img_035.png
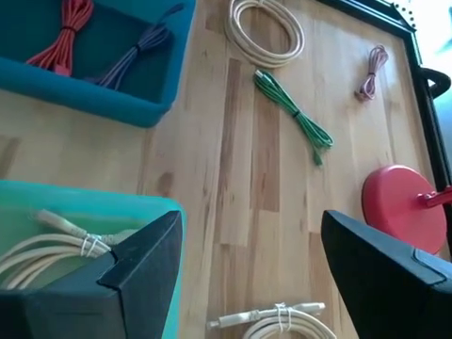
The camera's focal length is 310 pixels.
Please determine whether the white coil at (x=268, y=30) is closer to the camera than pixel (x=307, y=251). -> no
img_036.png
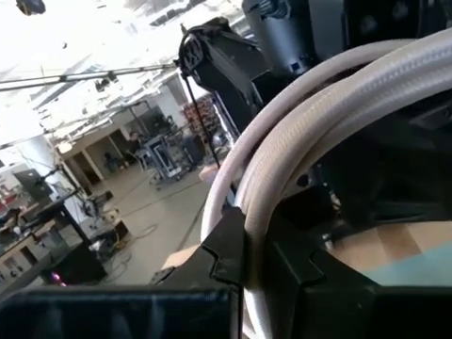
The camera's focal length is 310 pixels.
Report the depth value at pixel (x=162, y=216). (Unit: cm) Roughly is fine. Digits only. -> 445
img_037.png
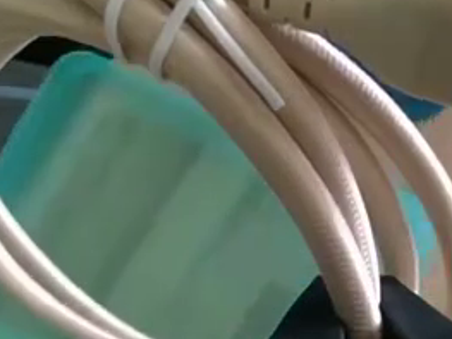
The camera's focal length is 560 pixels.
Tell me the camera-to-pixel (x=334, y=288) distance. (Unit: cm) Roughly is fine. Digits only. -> 8
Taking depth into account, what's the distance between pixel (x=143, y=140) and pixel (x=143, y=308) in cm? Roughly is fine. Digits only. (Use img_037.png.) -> 12
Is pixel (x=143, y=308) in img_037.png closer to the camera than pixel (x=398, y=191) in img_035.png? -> yes
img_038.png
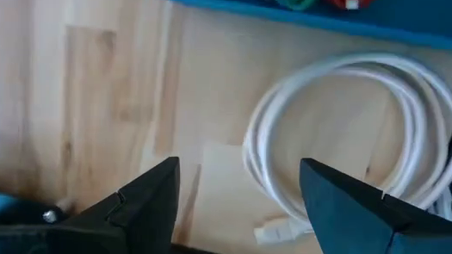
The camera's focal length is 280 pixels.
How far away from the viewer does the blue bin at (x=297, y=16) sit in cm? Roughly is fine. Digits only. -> 21
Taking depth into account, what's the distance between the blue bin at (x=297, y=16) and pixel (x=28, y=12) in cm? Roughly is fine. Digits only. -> 23
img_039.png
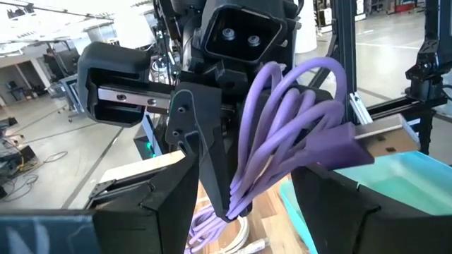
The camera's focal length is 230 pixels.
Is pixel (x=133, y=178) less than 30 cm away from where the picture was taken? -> no
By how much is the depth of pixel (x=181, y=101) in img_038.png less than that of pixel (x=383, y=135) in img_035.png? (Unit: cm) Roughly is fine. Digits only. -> 30
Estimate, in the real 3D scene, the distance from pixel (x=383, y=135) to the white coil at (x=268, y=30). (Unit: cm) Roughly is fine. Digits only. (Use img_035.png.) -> 27
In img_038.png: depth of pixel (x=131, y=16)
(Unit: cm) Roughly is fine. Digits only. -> 23
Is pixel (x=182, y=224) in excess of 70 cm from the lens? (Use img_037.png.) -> no
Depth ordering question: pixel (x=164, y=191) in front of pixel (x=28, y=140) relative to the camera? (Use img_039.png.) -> yes
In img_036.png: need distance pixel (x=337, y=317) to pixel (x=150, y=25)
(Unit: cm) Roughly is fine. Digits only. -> 527
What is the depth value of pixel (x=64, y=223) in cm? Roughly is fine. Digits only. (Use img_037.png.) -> 41
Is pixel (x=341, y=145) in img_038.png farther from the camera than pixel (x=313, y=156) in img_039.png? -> yes
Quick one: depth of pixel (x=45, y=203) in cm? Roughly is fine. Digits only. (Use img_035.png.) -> 29
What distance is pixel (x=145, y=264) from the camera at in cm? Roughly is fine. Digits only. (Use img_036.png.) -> 326
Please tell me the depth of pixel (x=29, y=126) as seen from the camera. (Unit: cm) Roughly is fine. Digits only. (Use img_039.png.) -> 422
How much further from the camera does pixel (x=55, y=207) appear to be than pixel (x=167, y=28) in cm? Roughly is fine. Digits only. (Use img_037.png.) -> 33
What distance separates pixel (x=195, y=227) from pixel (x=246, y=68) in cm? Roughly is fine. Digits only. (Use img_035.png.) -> 26
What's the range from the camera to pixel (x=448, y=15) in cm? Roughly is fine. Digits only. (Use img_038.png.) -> 21
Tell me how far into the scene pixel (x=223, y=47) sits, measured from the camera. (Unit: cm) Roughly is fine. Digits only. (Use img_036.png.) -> 39
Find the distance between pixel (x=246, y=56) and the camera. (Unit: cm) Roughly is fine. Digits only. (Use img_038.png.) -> 23
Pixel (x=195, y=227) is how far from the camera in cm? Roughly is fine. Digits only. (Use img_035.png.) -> 36
